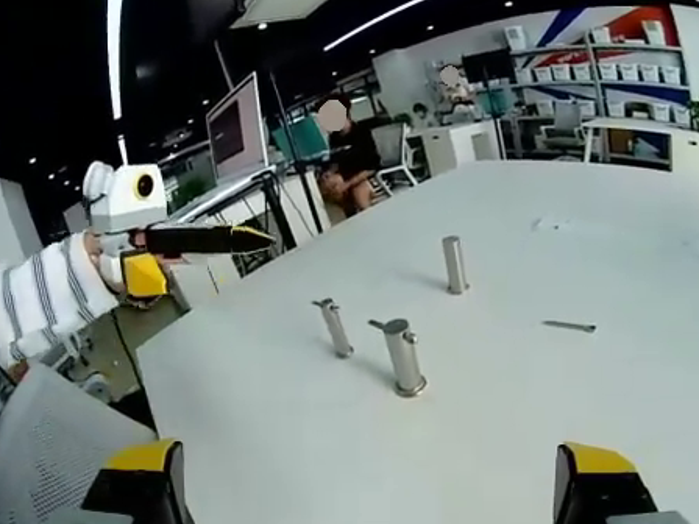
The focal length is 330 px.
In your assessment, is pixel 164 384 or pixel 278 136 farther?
pixel 278 136

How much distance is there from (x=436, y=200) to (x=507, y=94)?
4632 mm

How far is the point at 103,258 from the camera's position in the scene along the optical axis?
214mm

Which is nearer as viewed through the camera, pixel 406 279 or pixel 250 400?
pixel 250 400

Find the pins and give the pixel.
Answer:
(403,357)

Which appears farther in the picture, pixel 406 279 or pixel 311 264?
pixel 311 264

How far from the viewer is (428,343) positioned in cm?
30.4

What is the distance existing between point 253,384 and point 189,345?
18.8 cm

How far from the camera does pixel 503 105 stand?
11.798 ft

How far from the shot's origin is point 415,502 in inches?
6.38

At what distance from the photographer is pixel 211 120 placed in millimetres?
899

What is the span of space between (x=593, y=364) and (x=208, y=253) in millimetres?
372

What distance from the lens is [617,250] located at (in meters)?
0.341

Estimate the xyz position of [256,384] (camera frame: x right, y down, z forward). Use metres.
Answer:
(-0.098, 0.126, 0.321)

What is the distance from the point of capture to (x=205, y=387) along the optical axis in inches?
13.33

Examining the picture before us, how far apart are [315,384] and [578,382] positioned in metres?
0.231

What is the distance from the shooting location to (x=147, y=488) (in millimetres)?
62

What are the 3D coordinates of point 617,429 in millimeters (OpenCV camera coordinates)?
(183, 106, 149)
